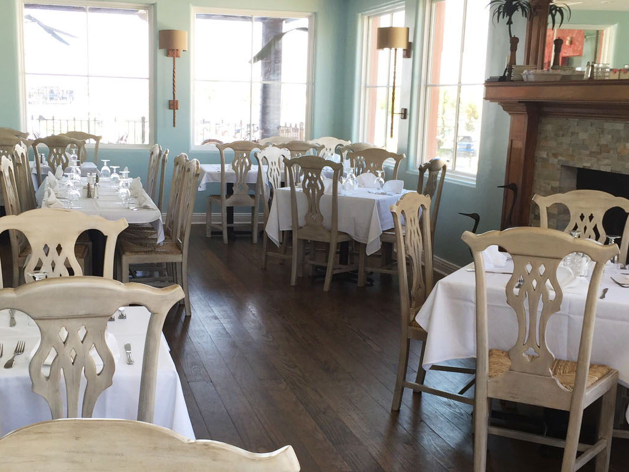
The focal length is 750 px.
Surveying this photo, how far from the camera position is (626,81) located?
13.2 feet

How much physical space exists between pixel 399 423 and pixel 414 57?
4.55 m

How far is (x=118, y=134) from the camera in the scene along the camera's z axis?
27.4 feet

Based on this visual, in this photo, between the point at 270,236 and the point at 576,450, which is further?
the point at 270,236

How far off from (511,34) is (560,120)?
3.22 feet

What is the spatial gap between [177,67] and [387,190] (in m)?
3.38

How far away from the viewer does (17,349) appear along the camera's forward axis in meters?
2.03

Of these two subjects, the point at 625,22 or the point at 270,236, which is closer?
the point at 625,22

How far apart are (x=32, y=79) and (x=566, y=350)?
6894 mm

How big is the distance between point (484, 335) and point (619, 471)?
86 centimetres

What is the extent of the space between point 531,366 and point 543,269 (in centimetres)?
56

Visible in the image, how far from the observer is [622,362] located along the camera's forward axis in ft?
9.17

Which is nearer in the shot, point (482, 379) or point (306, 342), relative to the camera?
point (482, 379)

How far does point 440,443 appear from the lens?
10.3 ft

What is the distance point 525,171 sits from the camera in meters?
5.21

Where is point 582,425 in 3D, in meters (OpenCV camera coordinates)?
(1.21, 0.85, 3.39)

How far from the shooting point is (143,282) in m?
4.93

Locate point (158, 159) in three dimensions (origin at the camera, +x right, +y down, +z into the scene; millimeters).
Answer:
(-1382, -683, 6616)

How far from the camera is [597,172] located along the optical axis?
196 inches

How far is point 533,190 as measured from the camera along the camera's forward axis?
529 centimetres

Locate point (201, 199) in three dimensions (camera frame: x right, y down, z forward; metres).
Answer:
(-1.29, -0.42, 8.55)

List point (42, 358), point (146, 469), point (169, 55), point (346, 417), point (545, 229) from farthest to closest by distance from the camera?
point (169, 55) → point (346, 417) → point (545, 229) → point (42, 358) → point (146, 469)

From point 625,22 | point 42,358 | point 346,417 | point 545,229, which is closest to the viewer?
point 42,358
